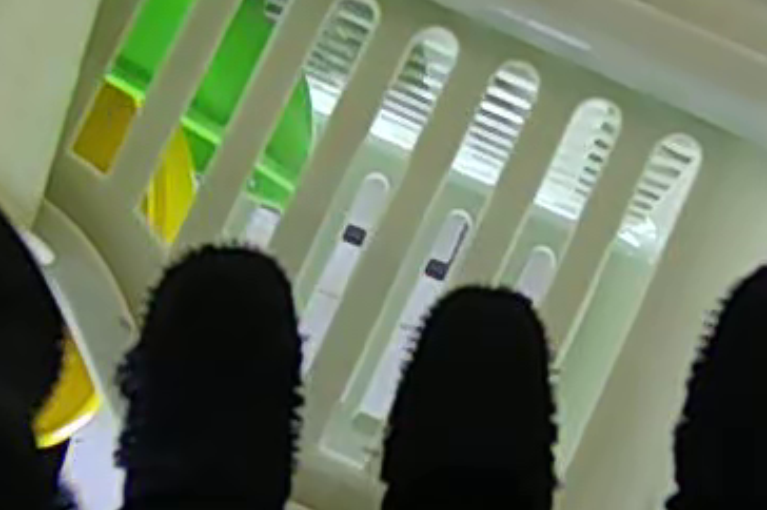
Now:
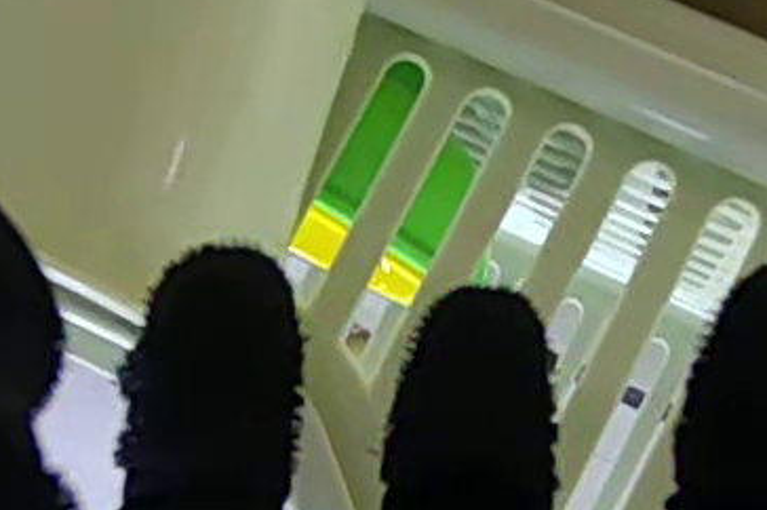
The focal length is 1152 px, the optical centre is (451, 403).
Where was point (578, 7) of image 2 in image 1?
out of view
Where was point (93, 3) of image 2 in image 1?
out of view
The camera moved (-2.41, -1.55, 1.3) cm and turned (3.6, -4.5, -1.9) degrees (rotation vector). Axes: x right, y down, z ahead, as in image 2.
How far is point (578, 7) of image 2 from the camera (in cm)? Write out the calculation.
Same point in image 1: out of view, so can't triangulate
Depth by eye ≈ 25.3 cm
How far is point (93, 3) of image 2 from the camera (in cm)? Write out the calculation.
Same point in image 1: out of view, so can't triangulate
Depth by eye ≈ 20.4 cm
